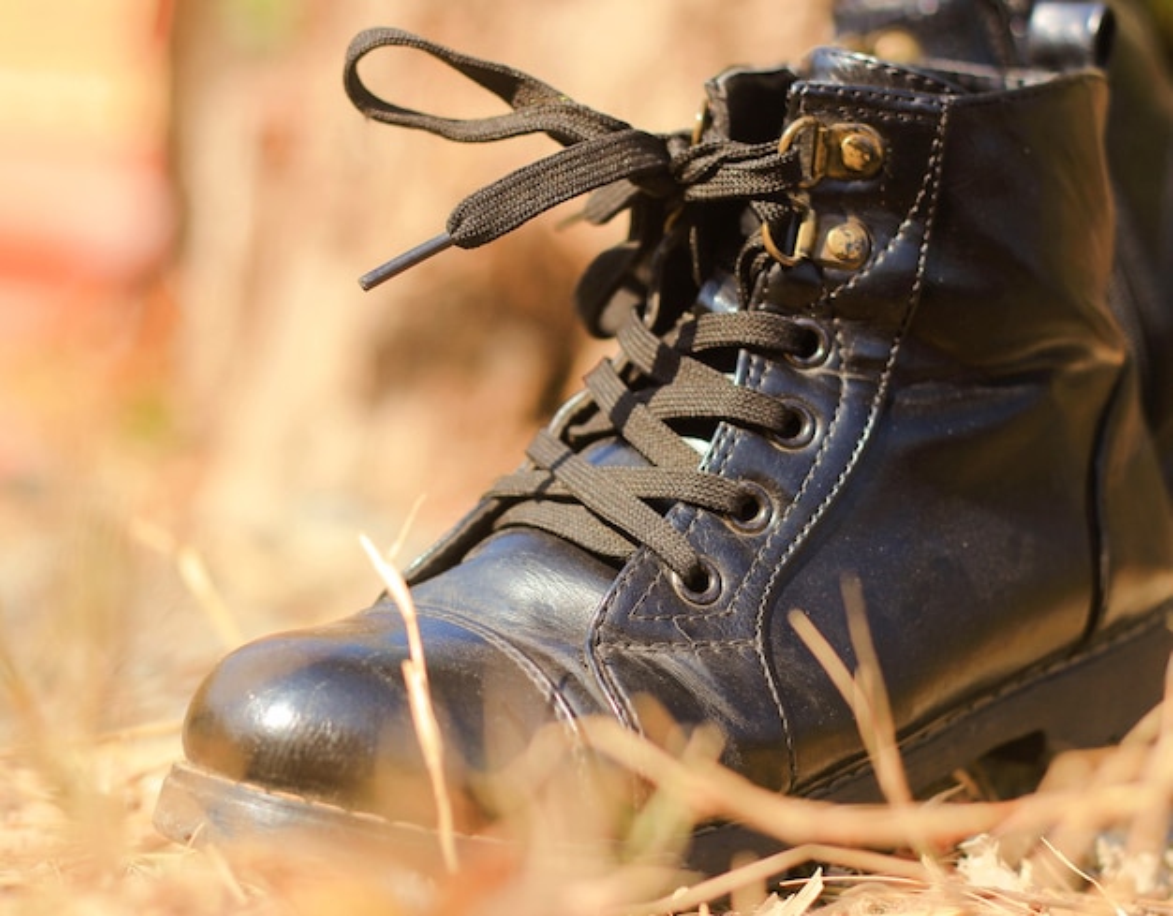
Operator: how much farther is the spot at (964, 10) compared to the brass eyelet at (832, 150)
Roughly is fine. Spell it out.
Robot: Twelve centimetres
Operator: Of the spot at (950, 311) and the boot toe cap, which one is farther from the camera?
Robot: The spot at (950, 311)
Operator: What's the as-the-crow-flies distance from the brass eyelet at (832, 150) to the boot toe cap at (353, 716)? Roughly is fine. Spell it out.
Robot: Nineteen centimetres
